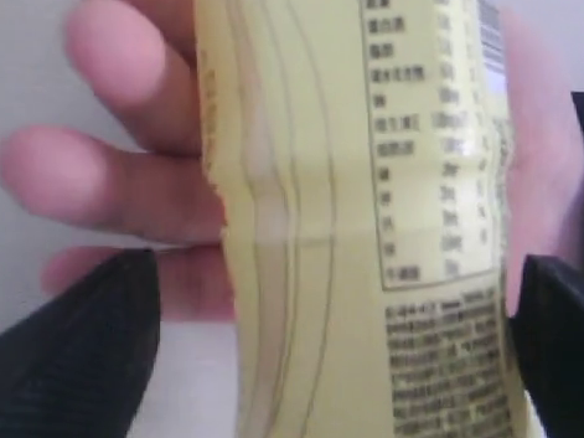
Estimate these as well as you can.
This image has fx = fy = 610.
Prompt: whats the distance gripper tips -> the yellow bottle at pixel 355,176
Use centimeters. A rough figure will do. Digits only.
Response: 4

